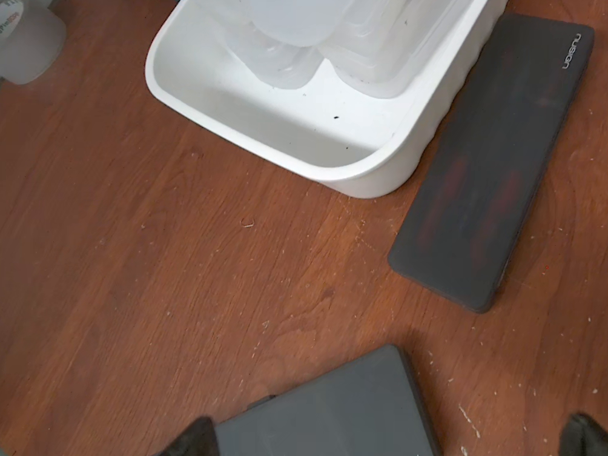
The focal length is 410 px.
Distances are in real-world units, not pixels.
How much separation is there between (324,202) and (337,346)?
0.100 meters

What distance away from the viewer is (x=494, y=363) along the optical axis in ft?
0.742

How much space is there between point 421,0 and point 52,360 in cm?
40.5

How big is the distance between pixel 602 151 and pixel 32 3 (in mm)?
638

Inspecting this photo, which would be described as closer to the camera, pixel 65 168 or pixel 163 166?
pixel 163 166

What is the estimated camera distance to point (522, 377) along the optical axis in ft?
0.709

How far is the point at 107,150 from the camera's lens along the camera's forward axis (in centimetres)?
46.2

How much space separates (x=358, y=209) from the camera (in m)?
0.301

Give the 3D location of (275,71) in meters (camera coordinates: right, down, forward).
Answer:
(-0.021, -0.125, 0.356)

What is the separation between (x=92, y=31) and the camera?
1.812 ft

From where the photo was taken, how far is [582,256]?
216 millimetres

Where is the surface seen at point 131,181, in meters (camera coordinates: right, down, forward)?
(-0.155, -0.042, 0.428)

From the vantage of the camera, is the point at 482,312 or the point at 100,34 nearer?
the point at 482,312

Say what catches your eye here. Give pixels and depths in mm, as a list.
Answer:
- table [146, 259]: 386 mm

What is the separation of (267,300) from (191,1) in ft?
0.794

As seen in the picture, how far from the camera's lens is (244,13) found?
290 mm

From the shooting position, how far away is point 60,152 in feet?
1.626

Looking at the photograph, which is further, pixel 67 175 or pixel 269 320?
pixel 67 175
